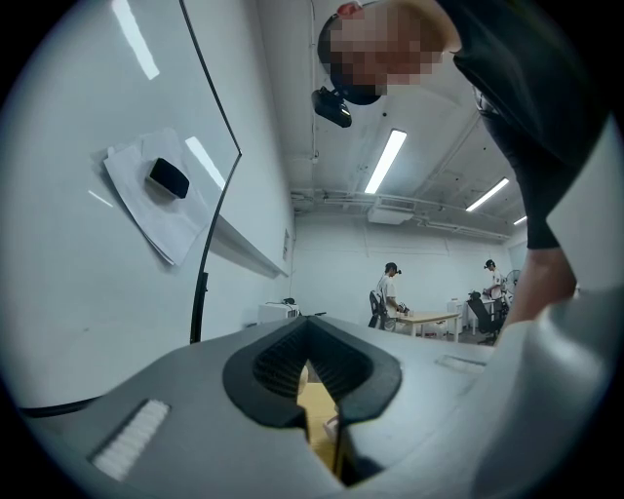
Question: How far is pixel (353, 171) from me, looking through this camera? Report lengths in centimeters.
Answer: 271.1 centimeters.

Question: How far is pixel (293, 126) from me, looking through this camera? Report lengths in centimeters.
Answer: 176.3 centimeters.

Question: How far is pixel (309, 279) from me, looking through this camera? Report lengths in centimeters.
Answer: 330.2 centimeters.

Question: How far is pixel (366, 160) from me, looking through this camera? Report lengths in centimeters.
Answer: 245.4 centimeters.

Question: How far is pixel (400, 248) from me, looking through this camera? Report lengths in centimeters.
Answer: 355.1 centimeters.

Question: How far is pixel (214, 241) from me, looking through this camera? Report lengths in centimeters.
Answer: 90.6 centimeters.

